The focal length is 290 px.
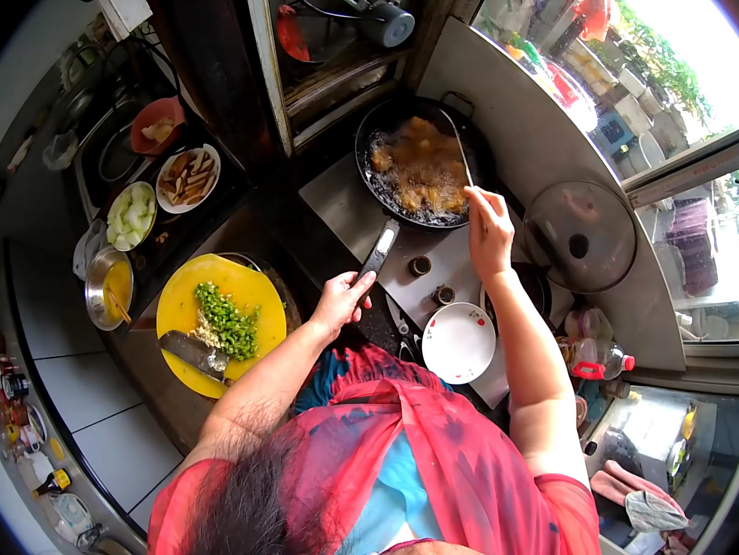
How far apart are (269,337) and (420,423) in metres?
0.473

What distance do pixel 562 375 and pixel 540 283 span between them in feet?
1.515

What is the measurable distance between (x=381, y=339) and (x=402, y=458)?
1.453ft

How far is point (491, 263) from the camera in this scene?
0.375 meters

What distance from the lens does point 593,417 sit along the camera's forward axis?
0.627 m

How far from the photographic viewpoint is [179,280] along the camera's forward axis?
60.8cm

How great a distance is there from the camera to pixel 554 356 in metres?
0.312

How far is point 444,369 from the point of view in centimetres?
63.2

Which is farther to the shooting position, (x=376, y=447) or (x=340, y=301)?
(x=340, y=301)

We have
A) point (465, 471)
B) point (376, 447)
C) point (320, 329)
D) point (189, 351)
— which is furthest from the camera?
point (189, 351)

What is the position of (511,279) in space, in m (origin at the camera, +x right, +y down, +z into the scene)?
(0.208, 0.003, 0.380)

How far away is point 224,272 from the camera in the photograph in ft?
2.081

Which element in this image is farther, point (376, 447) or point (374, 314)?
point (374, 314)

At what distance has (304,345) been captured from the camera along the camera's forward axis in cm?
38.3

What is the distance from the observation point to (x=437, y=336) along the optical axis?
2.104ft

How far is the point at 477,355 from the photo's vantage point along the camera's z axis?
653 mm

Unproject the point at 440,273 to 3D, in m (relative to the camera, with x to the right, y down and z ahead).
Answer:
(0.175, -0.010, 0.693)

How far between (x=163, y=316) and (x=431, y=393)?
65.4 cm

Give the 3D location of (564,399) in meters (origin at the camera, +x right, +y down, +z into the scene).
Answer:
(0.248, 0.154, 0.275)

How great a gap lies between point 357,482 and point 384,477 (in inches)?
0.89

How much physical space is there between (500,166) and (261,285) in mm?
724

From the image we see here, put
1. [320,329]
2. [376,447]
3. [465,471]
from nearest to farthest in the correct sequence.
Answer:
[465,471] → [376,447] → [320,329]

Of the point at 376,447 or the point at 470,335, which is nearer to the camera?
the point at 376,447
